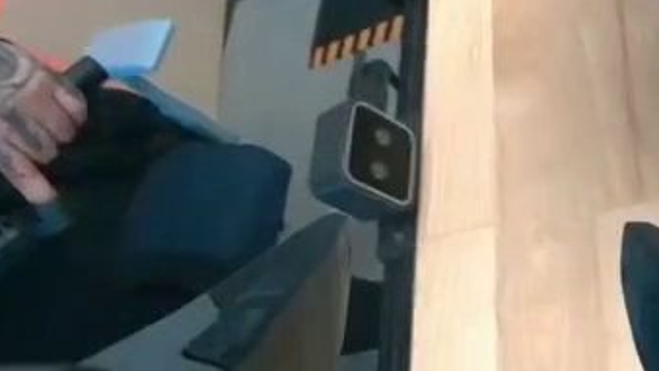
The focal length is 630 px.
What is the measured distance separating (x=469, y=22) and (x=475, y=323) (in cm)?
16.5

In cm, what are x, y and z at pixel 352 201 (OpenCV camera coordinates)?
(1.2, 0.7, 29.4)

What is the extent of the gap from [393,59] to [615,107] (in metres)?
0.151

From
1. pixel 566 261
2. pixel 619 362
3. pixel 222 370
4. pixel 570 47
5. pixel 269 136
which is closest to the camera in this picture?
pixel 222 370

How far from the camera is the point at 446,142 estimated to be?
1.036 ft

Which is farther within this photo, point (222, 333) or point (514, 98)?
point (514, 98)

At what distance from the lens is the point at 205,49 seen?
238.3 centimetres

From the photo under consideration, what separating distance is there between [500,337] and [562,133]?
92mm

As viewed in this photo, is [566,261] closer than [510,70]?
Yes

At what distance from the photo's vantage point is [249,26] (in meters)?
2.366

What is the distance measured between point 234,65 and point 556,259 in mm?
2182

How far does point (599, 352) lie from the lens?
223mm

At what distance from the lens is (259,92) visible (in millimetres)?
2141

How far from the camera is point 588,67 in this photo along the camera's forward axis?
27.0 centimetres

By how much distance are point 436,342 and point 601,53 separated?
149 mm

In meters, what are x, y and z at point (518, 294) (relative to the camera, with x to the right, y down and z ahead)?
(0.078, 0.045, 0.256)

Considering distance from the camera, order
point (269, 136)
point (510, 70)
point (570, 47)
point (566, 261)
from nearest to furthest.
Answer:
point (566, 261) < point (570, 47) < point (510, 70) < point (269, 136)

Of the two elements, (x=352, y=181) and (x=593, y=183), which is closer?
(x=593, y=183)

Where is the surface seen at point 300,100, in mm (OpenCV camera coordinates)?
(-82, -262, 1949)

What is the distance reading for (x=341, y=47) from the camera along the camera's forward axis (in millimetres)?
1890

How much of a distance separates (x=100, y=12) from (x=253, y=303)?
7.296ft

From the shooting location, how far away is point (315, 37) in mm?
2021

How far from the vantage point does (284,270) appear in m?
0.084
